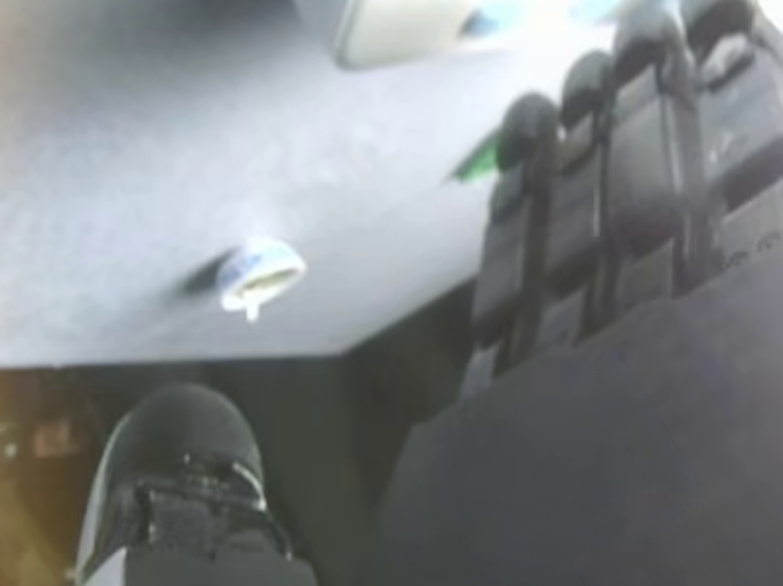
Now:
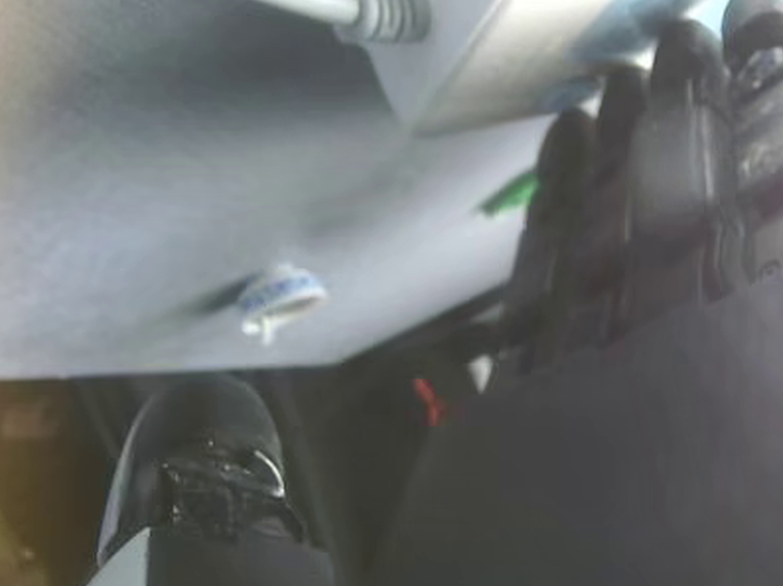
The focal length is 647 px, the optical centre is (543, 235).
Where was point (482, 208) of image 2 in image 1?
[454, 174]
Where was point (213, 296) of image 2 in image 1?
[193, 275]
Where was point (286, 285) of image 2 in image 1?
[263, 257]
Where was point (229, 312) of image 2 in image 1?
[212, 292]
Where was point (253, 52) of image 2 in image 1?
out of view
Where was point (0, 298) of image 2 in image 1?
out of view
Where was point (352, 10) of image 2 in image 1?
out of view
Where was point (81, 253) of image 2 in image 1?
[47, 224]
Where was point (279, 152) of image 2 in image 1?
[226, 110]
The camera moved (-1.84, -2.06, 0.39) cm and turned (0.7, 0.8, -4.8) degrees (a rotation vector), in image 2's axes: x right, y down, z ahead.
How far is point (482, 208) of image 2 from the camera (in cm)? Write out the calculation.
Same point in image 1: (454, 174)
Lens distortion: small
With the camera's turn undone = (454, 174) rotated by (-0.7, -0.8, 4.8) degrees = (450, 174)
Parallax in y = 174 - 208 = -34 px
Pixels from centre = 174 - 235 = -61 px
Depth = (focal length · move down - pixels from centre · move ahead) / parallax = (647 · (-2.06) - (-61) · 0.39) / (-34) = (-1332.82 - (-23.79)) / (-34) = -1309.03 / (-34) = 38.5 cm
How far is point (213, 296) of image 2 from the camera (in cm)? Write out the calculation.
Same point in image 1: (193, 275)
Lens distortion: small
With the camera's turn undone = (193, 275) rotated by (-0.7, -0.8, 4.8) degrees = (179, 253)
Parallax in y = 253 - 296 = -43 px
Pixels from centre = 253 - 235 = 18 px
Depth = (focal length · move down - pixels from centre · move ahead) / parallax = (647 · (-2.06) - 18 · 0.39) / (-43) = (-1332.82 - 7.02) / (-43) = -1339.84 / (-43) = 31.2 cm
